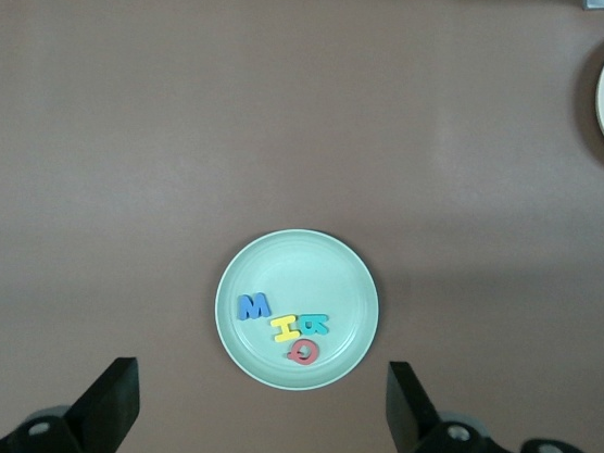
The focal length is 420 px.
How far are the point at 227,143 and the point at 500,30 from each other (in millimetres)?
370

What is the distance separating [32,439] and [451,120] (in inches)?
21.02

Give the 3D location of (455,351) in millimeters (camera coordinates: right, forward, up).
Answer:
(197, 545, -160)

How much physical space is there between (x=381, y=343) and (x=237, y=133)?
1.069 feet

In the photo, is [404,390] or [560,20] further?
[560,20]

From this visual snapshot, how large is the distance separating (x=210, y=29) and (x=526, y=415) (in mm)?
638

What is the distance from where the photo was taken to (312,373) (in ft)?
1.738

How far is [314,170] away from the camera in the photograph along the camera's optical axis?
533mm

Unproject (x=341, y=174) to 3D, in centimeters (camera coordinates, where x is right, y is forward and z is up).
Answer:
(5.0, 53.3, 6.6)

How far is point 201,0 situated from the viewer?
521mm

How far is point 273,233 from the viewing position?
21.08 inches

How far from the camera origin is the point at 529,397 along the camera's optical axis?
1.801 feet

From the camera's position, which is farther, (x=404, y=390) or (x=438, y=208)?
(x=438, y=208)

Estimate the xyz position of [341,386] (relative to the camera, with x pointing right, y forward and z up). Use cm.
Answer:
(5.1, 54.6, -20.6)

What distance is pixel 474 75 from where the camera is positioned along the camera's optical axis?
1.737ft

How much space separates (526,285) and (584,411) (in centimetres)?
18.1

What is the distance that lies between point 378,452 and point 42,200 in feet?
1.786

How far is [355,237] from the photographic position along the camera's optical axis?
1.762ft

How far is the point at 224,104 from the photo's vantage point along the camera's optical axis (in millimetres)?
528

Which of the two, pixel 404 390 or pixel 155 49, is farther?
pixel 155 49

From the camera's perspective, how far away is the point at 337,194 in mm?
534
